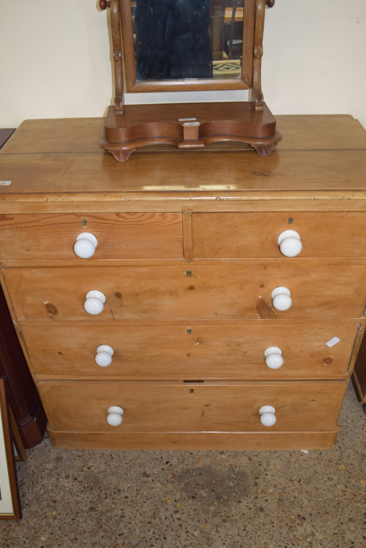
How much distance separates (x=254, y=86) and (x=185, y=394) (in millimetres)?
1069

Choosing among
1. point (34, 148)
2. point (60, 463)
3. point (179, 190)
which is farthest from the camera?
point (60, 463)

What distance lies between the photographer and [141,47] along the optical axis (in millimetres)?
1434

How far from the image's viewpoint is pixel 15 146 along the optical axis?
1494mm

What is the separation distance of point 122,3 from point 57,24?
32cm

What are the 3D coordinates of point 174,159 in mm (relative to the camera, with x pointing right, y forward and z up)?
(-26, 1378, 340)

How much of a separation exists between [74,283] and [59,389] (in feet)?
1.56

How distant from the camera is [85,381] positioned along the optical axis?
1.63 metres

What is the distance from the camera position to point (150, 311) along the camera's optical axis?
56.8 inches

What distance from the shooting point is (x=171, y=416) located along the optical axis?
1710mm

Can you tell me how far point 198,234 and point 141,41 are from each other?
638mm

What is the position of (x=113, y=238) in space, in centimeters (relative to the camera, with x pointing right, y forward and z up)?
(-20, 130, 10)

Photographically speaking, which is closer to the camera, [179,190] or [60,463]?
[179,190]

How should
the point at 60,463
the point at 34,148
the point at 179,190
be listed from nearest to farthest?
the point at 179,190 < the point at 34,148 < the point at 60,463

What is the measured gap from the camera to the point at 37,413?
1.83m

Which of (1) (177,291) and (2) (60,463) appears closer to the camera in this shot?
(1) (177,291)

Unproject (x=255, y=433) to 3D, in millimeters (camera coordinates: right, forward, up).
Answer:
(278, 1742, -614)

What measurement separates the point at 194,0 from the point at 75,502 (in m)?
1.72

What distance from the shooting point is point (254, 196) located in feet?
3.98

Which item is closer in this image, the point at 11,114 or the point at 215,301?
the point at 215,301

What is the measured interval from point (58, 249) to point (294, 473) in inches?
47.6

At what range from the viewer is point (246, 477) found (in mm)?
1714

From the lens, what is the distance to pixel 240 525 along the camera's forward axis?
158 cm
